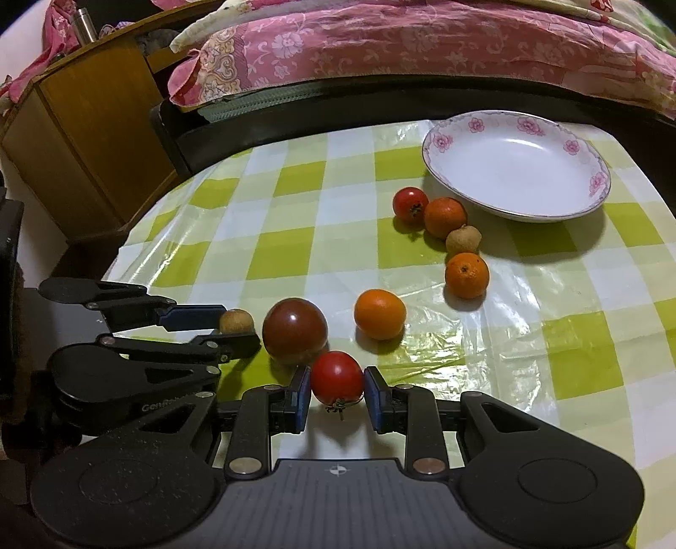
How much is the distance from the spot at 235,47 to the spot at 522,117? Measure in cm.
38.4 cm.
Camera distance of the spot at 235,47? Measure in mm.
315 mm.
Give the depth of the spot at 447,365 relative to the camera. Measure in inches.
7.2 in.
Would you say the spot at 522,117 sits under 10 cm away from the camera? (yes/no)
No.
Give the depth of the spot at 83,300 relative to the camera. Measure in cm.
14.2 cm.
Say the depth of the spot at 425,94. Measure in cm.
31.4 cm.
